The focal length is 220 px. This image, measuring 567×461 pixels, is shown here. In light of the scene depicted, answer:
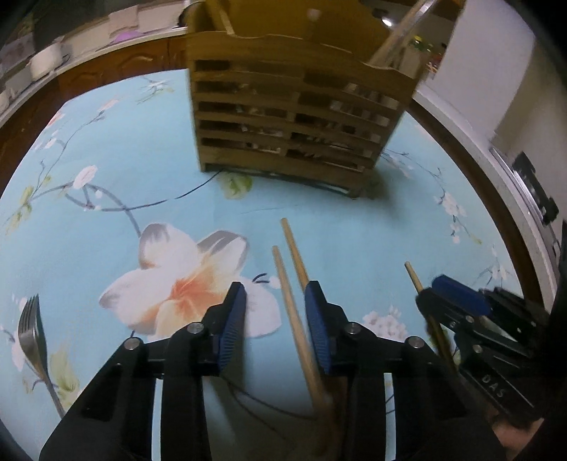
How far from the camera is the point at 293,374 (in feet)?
0.342

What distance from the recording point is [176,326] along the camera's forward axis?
10.8 centimetres

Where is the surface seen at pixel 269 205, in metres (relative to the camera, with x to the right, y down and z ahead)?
(-0.003, -0.021, 0.164)

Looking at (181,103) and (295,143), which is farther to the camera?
(181,103)

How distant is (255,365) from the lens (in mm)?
104

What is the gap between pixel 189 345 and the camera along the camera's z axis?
2.72 inches

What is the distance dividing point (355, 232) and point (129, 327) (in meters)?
0.173

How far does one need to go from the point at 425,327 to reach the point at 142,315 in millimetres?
197

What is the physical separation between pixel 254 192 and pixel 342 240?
0.077 metres

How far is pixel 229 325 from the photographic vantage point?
89 mm

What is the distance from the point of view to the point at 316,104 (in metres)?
0.121

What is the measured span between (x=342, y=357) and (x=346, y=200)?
0.139m

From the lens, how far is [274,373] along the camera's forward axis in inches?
4.06

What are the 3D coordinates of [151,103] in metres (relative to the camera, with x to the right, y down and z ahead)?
(-0.175, -0.185, 0.238)

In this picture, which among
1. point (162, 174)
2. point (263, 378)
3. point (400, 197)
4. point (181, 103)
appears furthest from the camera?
point (181, 103)

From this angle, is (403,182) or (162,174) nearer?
(162,174)

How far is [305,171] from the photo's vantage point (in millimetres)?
171
